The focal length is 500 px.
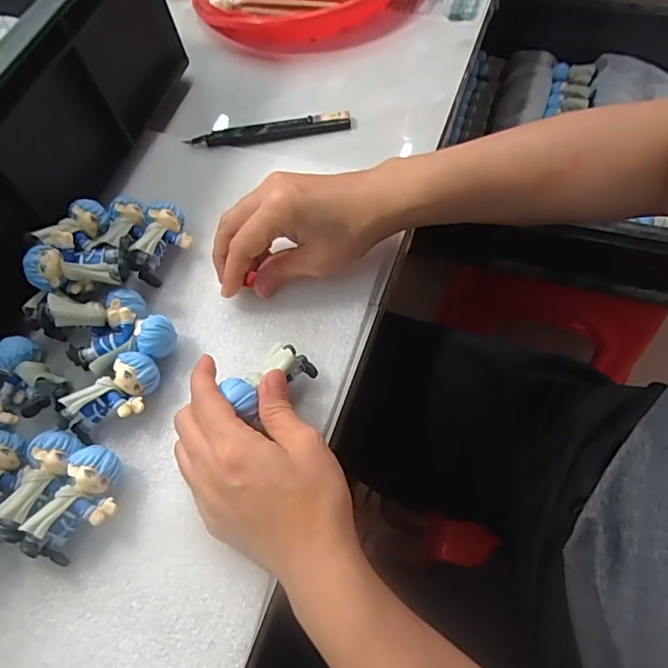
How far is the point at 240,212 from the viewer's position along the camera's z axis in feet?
1.031

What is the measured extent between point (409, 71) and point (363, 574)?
1.400 ft

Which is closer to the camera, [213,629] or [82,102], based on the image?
[213,629]

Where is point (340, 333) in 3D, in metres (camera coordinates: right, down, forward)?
(0.004, 0.000, 0.327)

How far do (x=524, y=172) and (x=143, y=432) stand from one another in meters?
0.287

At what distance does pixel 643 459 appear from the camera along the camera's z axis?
1.079ft

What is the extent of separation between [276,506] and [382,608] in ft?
0.223

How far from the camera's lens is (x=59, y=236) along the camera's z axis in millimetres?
311

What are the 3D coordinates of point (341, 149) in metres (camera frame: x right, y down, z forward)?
(0.006, -0.152, 0.415)

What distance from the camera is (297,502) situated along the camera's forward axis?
0.760 ft

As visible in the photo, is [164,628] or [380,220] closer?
[164,628]

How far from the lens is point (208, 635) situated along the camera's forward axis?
0.250 metres

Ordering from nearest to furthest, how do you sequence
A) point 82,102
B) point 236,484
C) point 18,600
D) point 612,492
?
point 236,484, point 18,600, point 612,492, point 82,102

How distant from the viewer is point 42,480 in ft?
0.894

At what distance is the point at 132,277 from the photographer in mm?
352

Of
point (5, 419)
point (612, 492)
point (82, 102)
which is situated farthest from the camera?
point (82, 102)

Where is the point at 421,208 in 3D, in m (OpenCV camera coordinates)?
(0.054, -0.077, 0.308)

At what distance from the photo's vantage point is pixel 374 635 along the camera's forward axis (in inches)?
8.44

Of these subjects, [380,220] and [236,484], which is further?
[380,220]

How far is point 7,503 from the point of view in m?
0.261

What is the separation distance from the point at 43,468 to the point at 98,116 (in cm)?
26.6

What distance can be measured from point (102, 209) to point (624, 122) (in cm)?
35.5

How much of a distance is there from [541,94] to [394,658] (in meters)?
0.769
